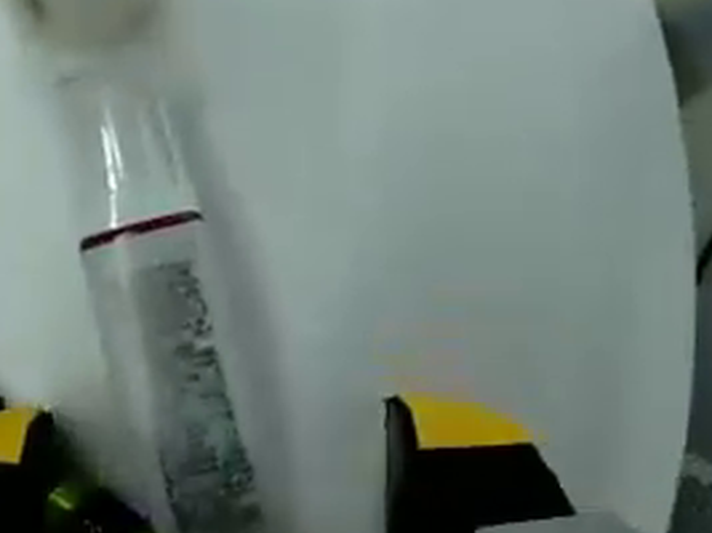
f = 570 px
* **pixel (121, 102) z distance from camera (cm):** 14.2
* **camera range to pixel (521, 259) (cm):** 16.7
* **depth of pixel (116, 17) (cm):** 13.5
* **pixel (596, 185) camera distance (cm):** 18.1
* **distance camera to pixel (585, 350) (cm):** 16.8
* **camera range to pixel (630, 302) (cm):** 17.6
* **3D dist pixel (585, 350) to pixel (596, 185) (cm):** 5.4
